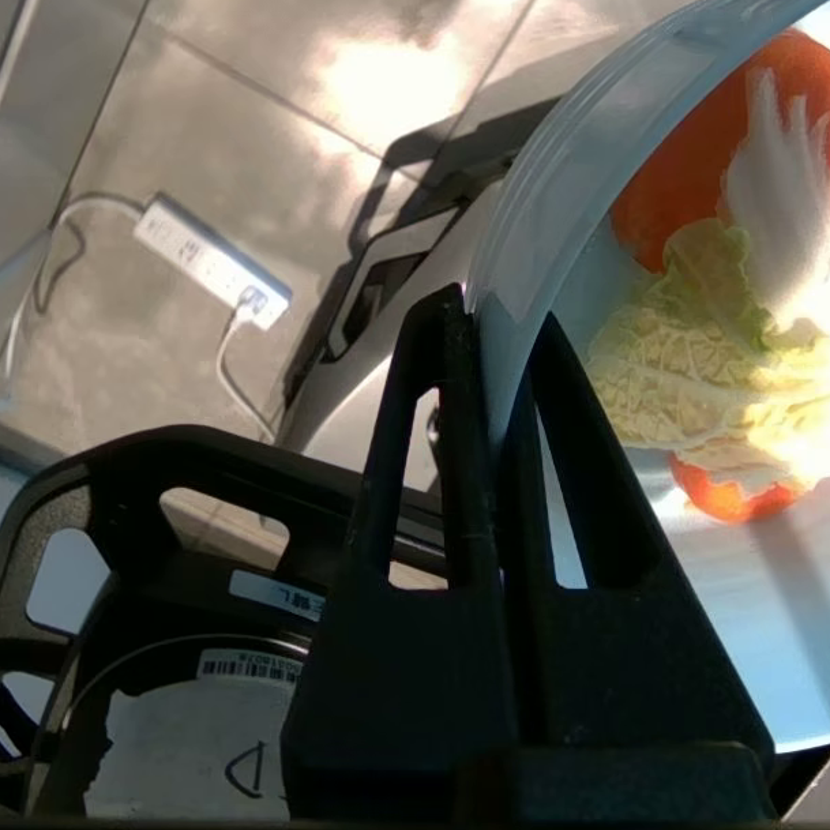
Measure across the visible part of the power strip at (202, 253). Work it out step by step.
Real span: about 20.9 cm
Endpoints: (145, 212), (283, 312)
Span in the image = sqrt((283 - 145)^2 + (312 - 212)^2) = 170 px
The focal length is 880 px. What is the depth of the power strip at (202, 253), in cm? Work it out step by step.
Depth = focal length * real span / span in the image = 880 * 20.9 / 170 = 108.2 cm
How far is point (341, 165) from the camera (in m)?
1.07
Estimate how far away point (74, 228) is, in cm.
111.2
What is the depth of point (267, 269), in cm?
113.4
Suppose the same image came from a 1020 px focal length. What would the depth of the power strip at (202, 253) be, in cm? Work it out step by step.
Depth = focal length * real span / span in the image = 1020 * 20.9 / 170 = 125.4 cm
